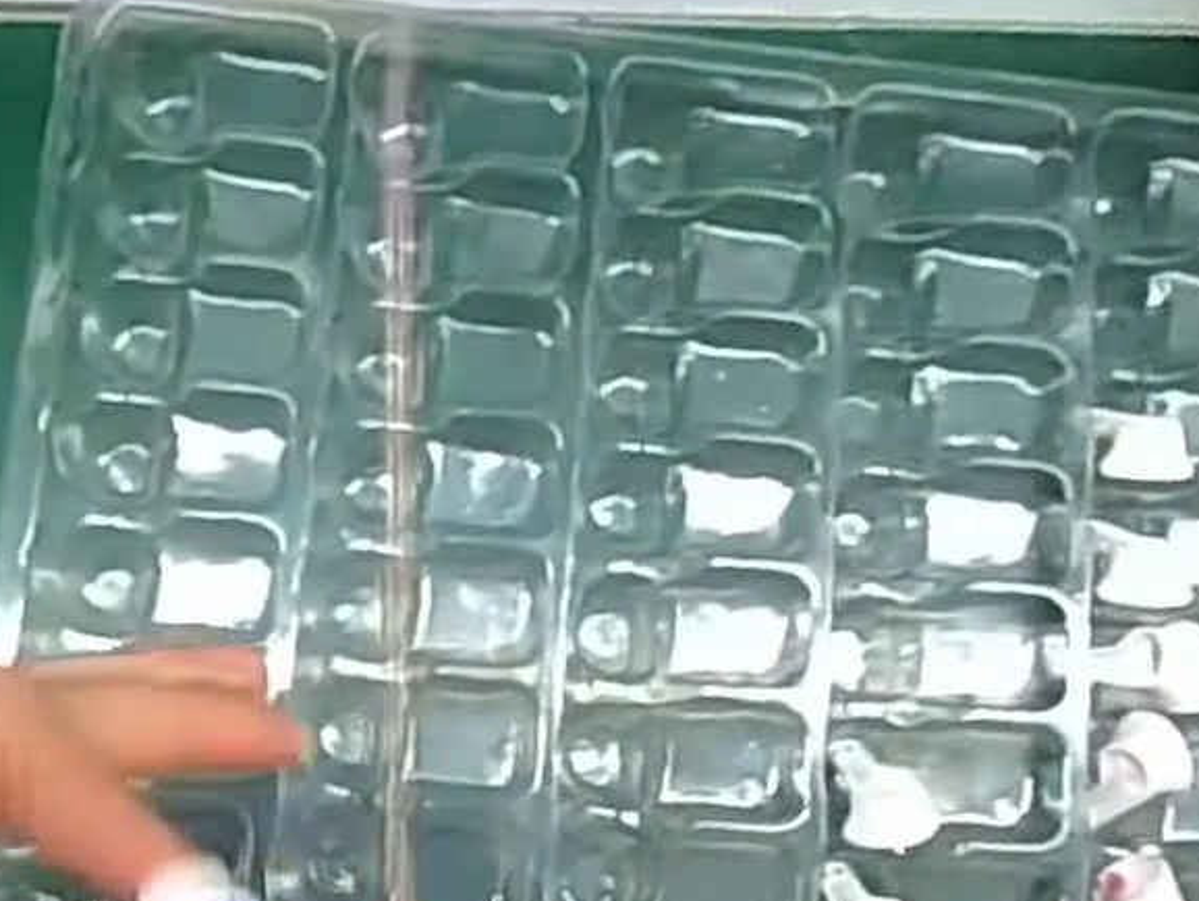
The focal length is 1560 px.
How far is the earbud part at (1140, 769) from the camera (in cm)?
29.8
